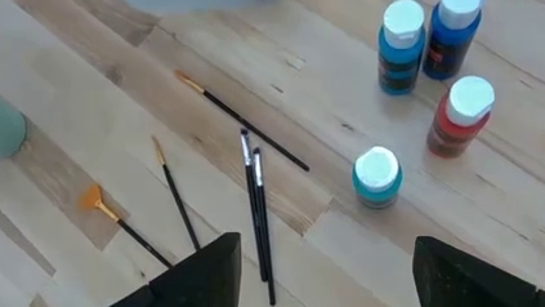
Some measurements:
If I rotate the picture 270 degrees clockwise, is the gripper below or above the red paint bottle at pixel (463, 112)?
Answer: Below.
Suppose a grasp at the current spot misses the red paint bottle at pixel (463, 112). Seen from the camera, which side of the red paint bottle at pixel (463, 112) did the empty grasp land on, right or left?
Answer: Left.
